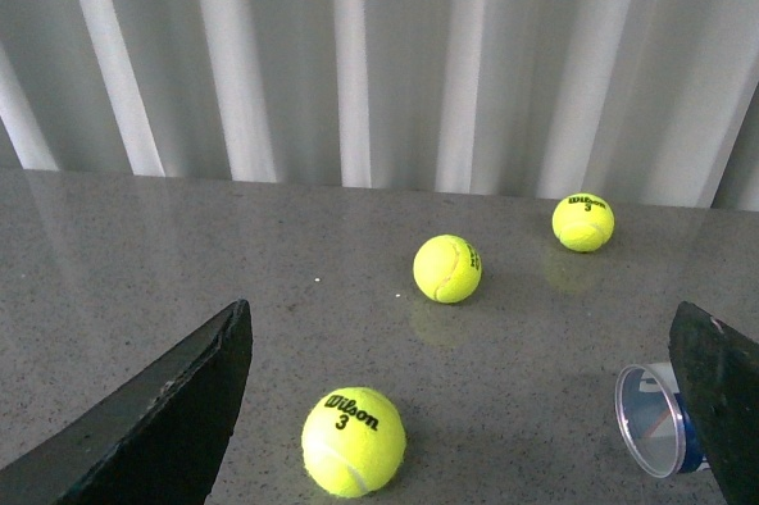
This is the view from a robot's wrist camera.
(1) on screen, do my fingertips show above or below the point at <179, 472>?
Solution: above
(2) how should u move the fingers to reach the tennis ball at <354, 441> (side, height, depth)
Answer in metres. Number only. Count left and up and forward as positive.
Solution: (0.042, -0.206, 0.123)
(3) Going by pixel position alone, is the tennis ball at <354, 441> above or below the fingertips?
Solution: below
